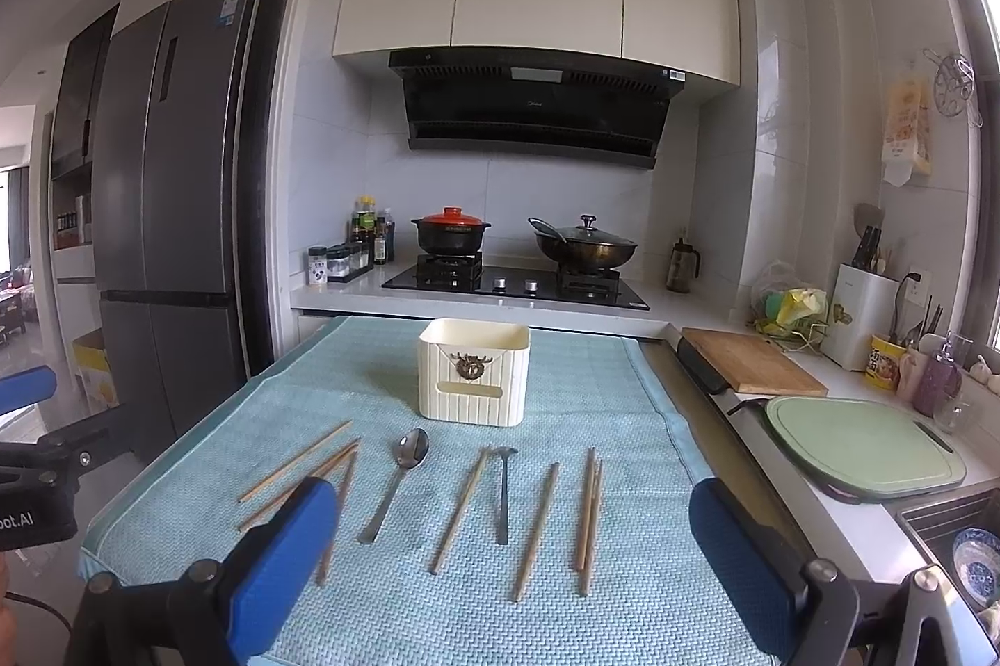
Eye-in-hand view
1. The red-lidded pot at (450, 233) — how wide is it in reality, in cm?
20.5 centimetres
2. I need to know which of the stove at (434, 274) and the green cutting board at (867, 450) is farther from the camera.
the stove
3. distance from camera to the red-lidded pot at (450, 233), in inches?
49.4 inches
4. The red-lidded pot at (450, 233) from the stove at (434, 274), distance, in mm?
136 millimetres
